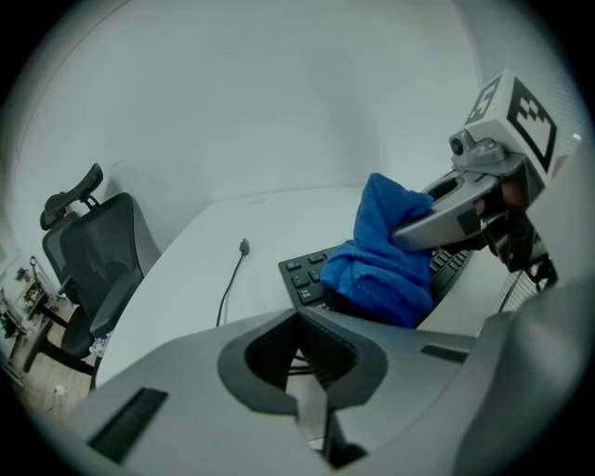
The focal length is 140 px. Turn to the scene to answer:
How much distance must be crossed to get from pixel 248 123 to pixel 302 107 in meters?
0.20

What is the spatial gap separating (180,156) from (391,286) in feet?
2.21

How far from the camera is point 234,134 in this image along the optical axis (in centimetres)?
40.0

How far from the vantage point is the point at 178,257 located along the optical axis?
0.728 feet

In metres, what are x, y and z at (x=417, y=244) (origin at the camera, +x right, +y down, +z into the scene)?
(0.096, 0.005, 0.093)

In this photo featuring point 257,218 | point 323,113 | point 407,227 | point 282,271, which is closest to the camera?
point 407,227

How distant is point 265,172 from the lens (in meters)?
0.49

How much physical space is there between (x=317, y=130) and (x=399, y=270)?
551mm

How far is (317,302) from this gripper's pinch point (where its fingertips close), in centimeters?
1.2

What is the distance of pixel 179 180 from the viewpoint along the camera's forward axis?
0.43 meters

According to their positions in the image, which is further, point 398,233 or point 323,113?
point 323,113

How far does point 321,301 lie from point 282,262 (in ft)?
0.21

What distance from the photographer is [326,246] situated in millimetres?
220

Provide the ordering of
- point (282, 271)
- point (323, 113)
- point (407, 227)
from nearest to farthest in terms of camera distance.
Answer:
point (407, 227), point (282, 271), point (323, 113)

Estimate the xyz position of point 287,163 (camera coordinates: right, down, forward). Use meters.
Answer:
(-0.039, -0.280, 0.486)

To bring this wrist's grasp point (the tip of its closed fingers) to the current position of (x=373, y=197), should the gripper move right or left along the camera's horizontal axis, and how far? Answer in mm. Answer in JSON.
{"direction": "right", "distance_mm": 52}

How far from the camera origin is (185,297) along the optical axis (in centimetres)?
14.8

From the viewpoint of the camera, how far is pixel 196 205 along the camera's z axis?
493 millimetres

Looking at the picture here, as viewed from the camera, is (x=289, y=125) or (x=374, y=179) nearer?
(x=374, y=179)

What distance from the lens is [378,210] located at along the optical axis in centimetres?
10.2

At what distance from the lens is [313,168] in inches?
20.17

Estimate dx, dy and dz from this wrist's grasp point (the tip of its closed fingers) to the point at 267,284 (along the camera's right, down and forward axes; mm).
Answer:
(-46, 4, 55)

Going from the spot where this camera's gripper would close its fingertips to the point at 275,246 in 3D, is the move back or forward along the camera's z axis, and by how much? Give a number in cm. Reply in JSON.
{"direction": "forward", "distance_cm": 12.0}

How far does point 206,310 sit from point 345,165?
0.62m

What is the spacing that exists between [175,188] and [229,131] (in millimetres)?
306

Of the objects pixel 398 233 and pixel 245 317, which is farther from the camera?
pixel 245 317

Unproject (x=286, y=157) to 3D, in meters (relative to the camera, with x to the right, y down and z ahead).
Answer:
(-0.042, -0.298, 0.475)
